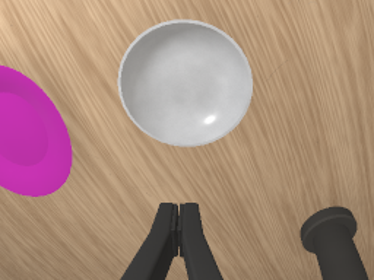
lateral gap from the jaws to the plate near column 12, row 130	left by 25 centimeters
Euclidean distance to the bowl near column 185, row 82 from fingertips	21 centimeters
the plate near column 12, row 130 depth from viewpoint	35 centimeters
